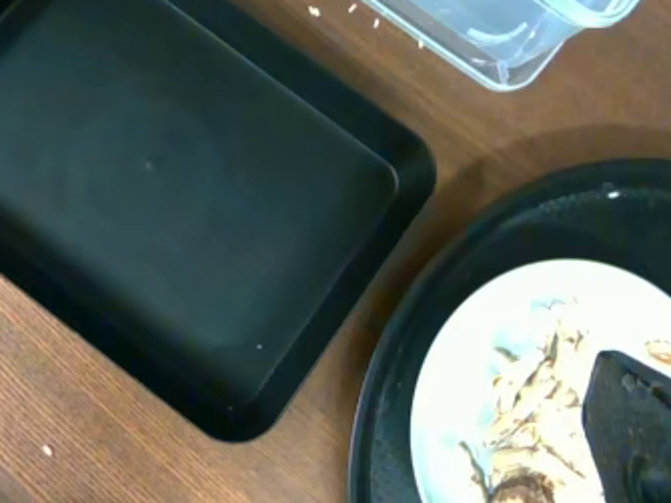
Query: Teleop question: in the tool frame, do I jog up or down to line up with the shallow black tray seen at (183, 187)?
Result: down
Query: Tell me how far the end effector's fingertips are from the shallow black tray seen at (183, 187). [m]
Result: 0.284
